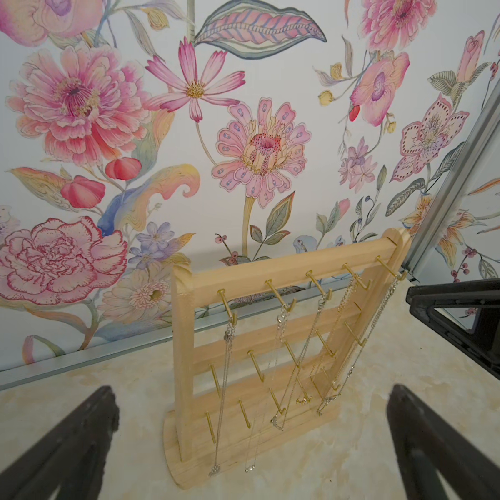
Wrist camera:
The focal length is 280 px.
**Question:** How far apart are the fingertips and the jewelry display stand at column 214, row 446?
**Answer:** Approx. 12.7 in

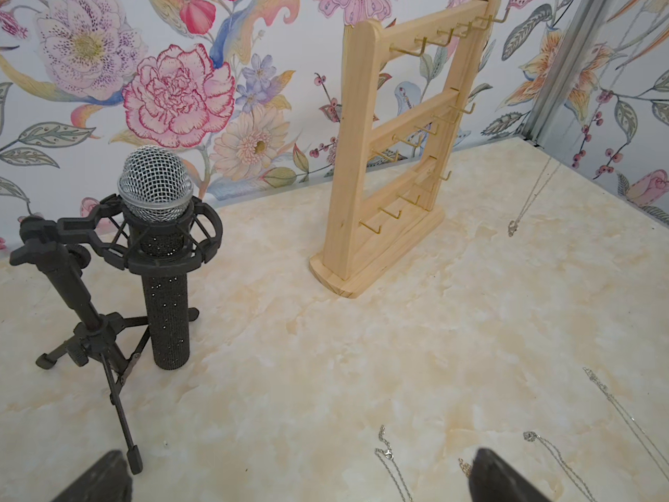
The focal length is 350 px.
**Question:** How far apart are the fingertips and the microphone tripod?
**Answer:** Approx. 9.3 in

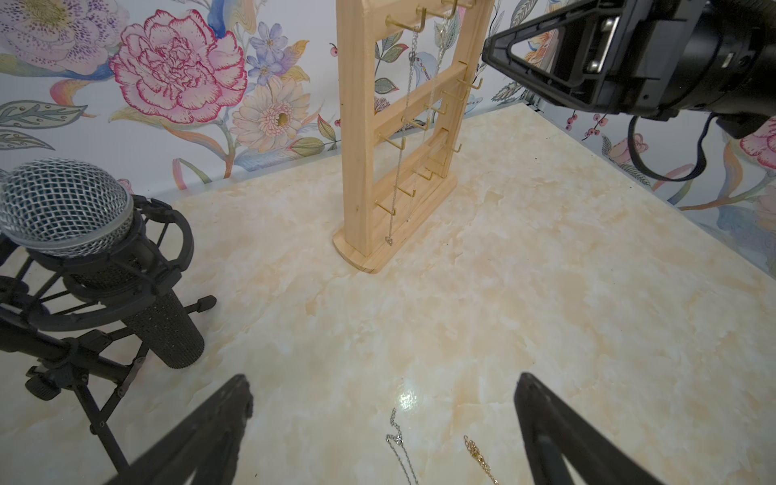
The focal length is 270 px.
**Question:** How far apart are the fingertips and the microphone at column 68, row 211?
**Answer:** Approx. 7.4 in

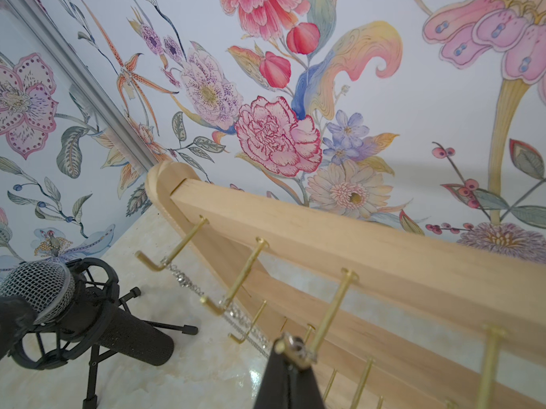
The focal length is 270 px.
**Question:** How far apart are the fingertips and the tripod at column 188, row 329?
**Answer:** Approx. 13.7 in

